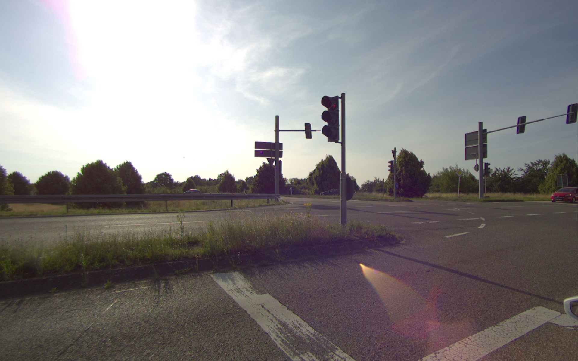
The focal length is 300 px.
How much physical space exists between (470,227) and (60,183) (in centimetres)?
8628

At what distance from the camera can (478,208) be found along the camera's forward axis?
17.5m

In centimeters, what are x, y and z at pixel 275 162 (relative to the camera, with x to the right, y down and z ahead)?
(-134, -170, 2585)

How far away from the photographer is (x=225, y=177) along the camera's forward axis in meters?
75.8

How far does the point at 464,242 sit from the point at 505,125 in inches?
978

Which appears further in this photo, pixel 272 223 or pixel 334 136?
pixel 334 136

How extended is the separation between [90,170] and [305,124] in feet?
93.5

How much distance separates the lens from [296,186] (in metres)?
62.9

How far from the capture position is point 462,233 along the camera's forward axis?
8.75 m

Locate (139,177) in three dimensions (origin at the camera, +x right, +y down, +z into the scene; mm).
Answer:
(-28498, -972, 55519)

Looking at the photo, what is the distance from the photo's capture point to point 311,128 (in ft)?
89.0

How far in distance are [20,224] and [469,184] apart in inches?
3064

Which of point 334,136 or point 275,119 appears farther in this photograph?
point 275,119

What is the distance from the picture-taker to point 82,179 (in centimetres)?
3623

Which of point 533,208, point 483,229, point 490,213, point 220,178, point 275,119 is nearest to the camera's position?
point 483,229

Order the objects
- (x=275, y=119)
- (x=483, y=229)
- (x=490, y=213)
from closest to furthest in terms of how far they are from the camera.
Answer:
(x=483, y=229) → (x=490, y=213) → (x=275, y=119)

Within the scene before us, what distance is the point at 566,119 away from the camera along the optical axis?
22.6 m

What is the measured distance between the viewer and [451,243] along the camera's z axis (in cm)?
720

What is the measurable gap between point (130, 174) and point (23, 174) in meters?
48.0

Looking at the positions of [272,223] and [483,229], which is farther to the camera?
[483,229]

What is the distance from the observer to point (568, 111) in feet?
73.3

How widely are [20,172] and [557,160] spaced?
12150 centimetres

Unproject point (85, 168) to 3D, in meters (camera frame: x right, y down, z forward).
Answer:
(-25.51, -1.76, 36.77)
